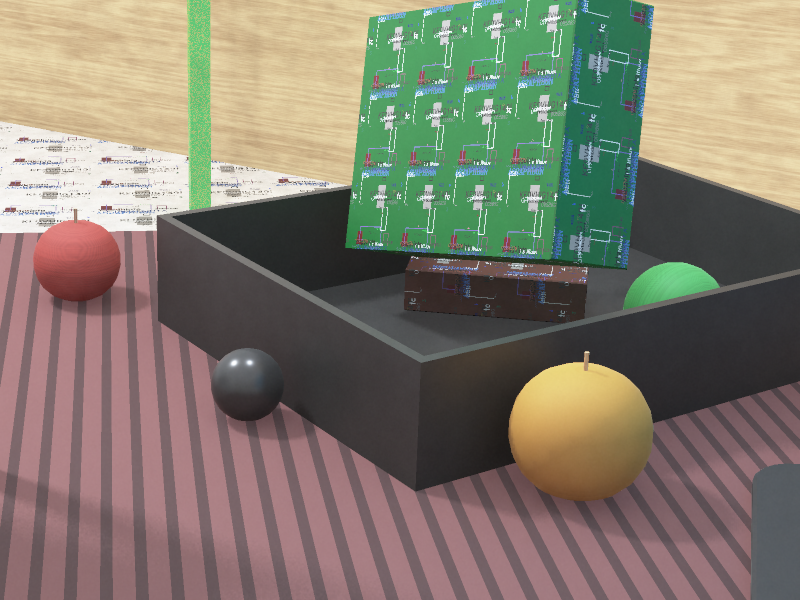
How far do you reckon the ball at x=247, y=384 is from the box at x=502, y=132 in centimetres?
21.8 centimetres

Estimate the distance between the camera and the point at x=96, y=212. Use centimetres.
414.5 centimetres

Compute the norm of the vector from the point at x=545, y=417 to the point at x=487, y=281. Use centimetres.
28.6 centimetres

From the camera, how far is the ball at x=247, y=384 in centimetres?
93.1 centimetres

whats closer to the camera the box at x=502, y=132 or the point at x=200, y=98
The box at x=502, y=132

